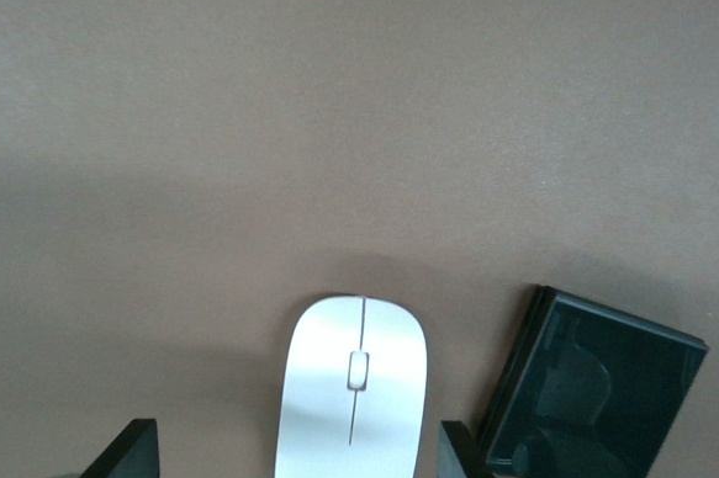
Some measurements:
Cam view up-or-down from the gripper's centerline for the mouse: up
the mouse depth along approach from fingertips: 2 cm
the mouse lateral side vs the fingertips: right
